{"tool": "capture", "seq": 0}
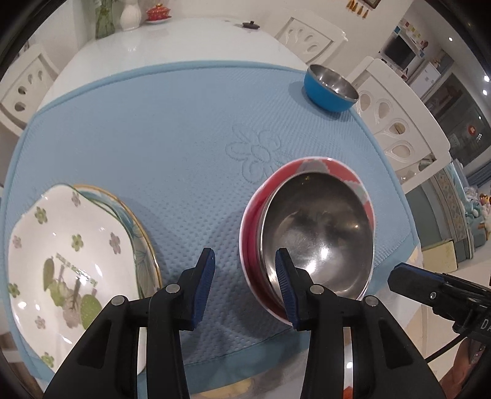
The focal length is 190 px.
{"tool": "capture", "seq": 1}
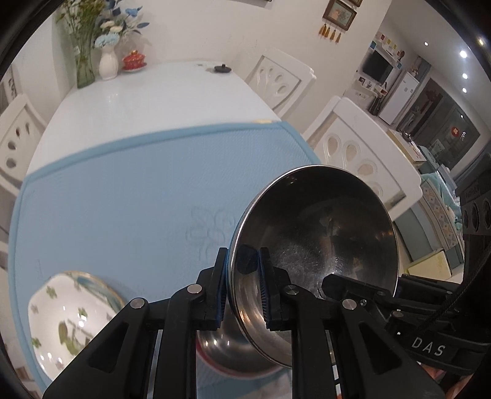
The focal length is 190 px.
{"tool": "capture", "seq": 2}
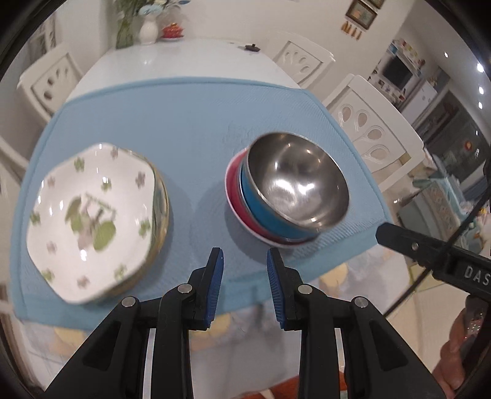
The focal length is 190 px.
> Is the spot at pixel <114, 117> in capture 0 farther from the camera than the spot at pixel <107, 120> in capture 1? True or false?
false
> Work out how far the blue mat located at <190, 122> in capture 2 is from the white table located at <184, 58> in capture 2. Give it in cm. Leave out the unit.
40.9
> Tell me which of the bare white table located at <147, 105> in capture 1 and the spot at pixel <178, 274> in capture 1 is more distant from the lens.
bare white table located at <147, 105> in capture 1
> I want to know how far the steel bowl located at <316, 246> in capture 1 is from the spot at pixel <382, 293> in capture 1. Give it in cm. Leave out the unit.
6.9
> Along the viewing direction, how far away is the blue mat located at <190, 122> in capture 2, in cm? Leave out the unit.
30.9
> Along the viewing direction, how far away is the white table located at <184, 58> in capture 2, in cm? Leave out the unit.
48.2
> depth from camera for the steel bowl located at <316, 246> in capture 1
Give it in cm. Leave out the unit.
14.3
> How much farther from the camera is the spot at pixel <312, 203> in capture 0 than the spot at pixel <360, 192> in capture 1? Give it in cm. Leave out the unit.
2.4
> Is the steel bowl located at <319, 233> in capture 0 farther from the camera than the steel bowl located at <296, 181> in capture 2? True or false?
false
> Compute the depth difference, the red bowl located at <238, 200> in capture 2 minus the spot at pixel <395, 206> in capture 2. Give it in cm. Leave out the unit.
-141.2
